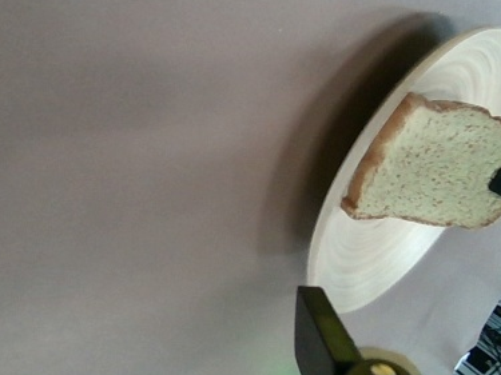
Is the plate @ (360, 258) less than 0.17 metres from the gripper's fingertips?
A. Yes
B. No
B. No
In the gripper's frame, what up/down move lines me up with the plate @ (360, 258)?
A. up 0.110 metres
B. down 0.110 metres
B. down 0.110 metres
